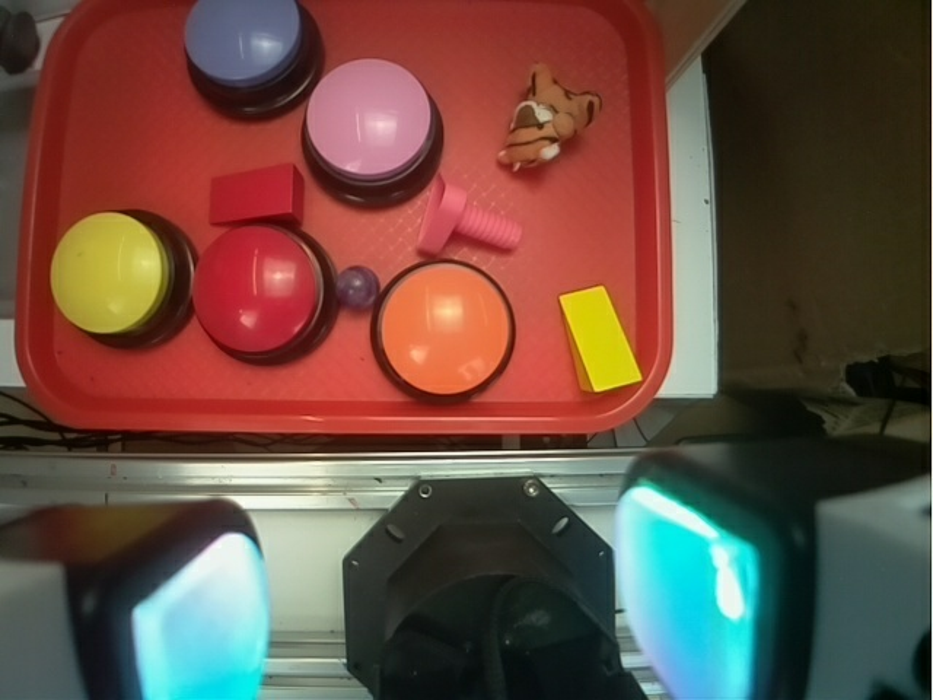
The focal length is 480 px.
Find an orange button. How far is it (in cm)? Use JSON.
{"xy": [442, 328], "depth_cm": 28.0}
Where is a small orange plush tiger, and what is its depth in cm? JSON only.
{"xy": [544, 120], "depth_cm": 27.6}
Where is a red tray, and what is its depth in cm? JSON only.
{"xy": [130, 162], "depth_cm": 31.1}
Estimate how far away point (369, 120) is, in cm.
28.1
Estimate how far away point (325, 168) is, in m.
0.29
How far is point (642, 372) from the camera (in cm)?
30.4
